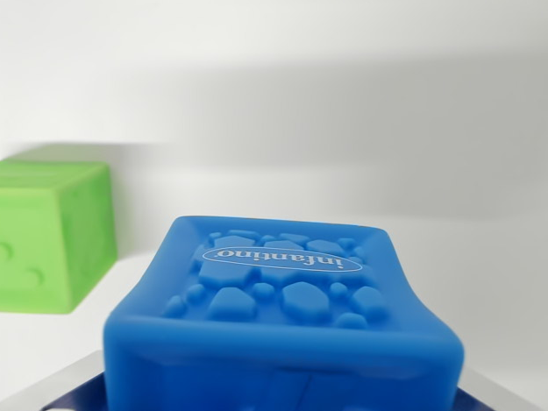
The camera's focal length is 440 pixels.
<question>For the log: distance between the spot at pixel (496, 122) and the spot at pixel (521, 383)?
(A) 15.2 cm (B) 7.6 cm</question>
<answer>(A) 15.2 cm</answer>
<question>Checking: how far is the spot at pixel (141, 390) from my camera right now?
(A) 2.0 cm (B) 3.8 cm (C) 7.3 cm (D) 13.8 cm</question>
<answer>(C) 7.3 cm</answer>
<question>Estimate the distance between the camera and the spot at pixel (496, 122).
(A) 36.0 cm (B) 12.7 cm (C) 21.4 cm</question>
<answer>(C) 21.4 cm</answer>
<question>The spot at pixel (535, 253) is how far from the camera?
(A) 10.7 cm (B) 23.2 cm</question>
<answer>(B) 23.2 cm</answer>
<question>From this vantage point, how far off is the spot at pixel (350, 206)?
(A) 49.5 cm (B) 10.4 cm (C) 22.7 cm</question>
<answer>(C) 22.7 cm</answer>
